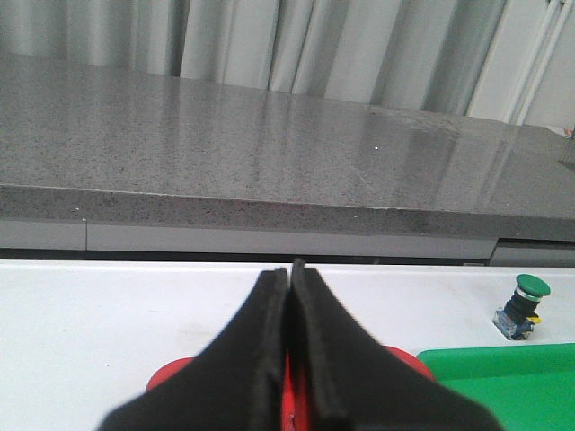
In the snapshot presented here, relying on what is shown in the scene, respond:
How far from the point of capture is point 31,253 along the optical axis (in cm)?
52.8

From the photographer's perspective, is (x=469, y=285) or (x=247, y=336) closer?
(x=247, y=336)

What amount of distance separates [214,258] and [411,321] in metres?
0.265

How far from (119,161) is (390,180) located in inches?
15.97

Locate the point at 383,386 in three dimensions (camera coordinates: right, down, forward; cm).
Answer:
(1.4, 2.7, 6.3)

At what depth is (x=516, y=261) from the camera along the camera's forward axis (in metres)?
0.723

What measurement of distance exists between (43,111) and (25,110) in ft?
0.081

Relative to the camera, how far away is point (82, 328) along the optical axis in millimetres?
445

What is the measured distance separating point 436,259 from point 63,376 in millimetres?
523

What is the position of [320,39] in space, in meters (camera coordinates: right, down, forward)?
(0.079, -0.385, 1.086)

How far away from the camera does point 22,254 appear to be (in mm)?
526

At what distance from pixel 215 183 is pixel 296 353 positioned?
497 mm

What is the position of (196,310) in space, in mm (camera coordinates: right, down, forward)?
(-104, 129, 499)

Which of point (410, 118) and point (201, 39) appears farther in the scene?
point (410, 118)

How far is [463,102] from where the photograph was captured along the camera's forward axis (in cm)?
128.4

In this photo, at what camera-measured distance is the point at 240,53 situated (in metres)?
1.051

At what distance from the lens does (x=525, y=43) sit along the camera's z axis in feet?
3.980

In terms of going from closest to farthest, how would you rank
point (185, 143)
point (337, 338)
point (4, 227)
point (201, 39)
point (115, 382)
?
point (337, 338) → point (115, 382) → point (4, 227) → point (185, 143) → point (201, 39)

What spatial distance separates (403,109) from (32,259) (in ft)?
3.220

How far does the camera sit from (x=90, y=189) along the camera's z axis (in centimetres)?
50.4

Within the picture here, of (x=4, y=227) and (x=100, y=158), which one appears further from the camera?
(x=100, y=158)

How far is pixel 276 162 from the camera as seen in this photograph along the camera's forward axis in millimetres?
689

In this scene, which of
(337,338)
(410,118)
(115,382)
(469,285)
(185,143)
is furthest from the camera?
(410,118)
